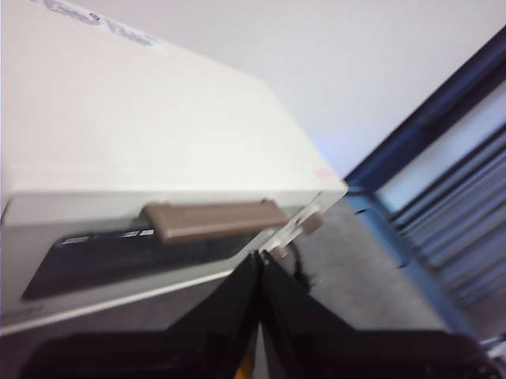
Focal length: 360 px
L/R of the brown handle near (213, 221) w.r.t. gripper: Left
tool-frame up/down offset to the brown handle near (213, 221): Down by 0.04 m
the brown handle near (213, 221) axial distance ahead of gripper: 0.13 m
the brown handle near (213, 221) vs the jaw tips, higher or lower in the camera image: Higher
